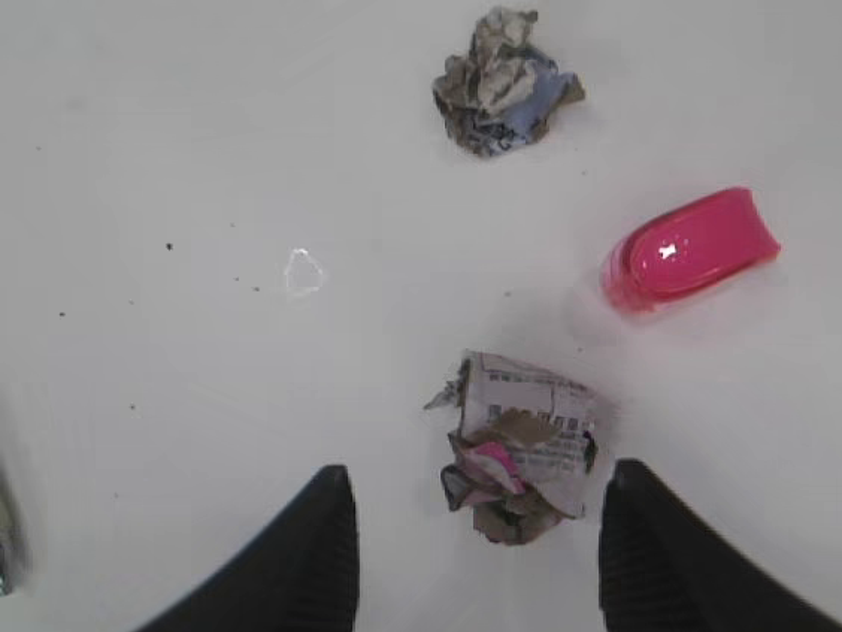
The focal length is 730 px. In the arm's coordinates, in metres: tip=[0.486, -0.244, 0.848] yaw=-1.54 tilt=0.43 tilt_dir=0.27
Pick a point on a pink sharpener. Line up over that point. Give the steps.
Pink sharpener: at (708, 239)
Spot straight below the gripper: (489, 446)
Offset right in the picture ≈ 0.047 m
Offset up in the picture ≈ 0.045 m
Picture right, in the arm's axes = (cos(yaw), sin(yaw)) = (cos(-1.54), sin(-1.54)) = (0.031, -1.000)
Picture up, in the arm's axes = (-sin(yaw), cos(yaw)) = (1.000, 0.031)
Move = offset right × picture right + offset up × picture up = 0.047 × (0.031, -1.000) + 0.045 × (1.000, 0.031) = (0.046, -0.046) m
Goal = tip + move = (0.486, -0.244) + (0.046, -0.046) = (0.532, -0.290) m
Distance to move = √(0.046² + (-0.046)²) = 0.065 m
Lined up to begin with (within 0.02 m)? 0.065 ≥ 0.02, so no
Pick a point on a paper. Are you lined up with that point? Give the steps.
Paper: at (499, 93)
Spot straight below the gripper: (489, 446)
Offset right in the picture ≈ 0.002 m
Offset up in the picture ≈ 0.083 m
Picture right, in the arm's axes = (cos(yaw), sin(yaw)) = (cos(-1.54), sin(-1.54)) = (0.031, -1.000)
Picture up, in the arm's axes = (-sin(yaw), cos(yaw)) = (1.000, 0.031)
Move = offset right × picture right + offset up × picture up = 0.002 × (0.031, -1.000) + 0.083 × (1.000, 0.031) = (0.083, 0.001) m
Goal = tip + move = (0.486, -0.244) + (0.083, 0.001) = (0.569, -0.243) m
Distance to move = √(0.083² + 0.001²) = 0.083 m
Lined up (within 0.02 m)? 0.083 ≥ 0.02, so no
